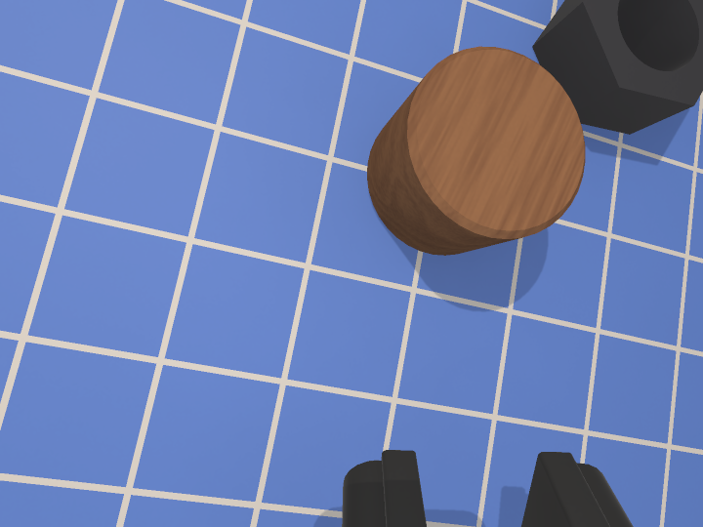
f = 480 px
1. Which has more distance from the camera: the surface at column 569, row 435 or the cylinder at column 477, row 154?
surface at column 569, row 435
2. How far is the nut at column 611, row 68 from me, looking through this camera, in m? Digits only.
0.114
3. Find which of the surface at column 380, row 1 and the surface at column 124, row 425 lies farther from the camera.
surface at column 380, row 1
4. What's the range from the camera to the surface at column 114, row 338, in m? Digits only.
0.102
